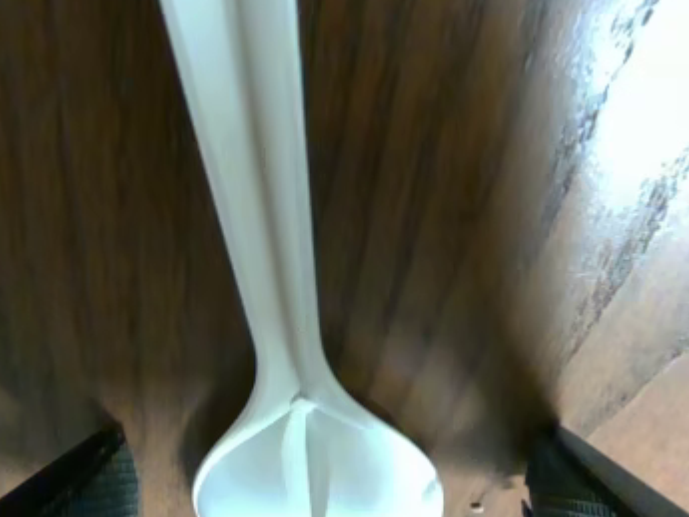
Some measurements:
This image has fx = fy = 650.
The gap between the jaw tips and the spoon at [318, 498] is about 0.5 centimeters.
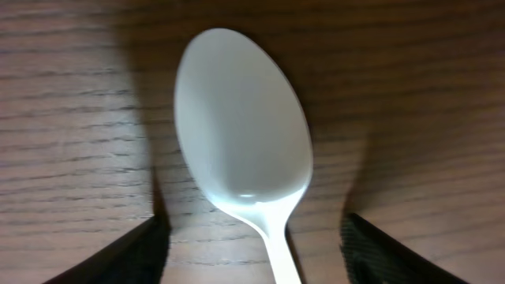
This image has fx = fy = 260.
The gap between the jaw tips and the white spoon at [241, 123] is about 4.7 centimeters.
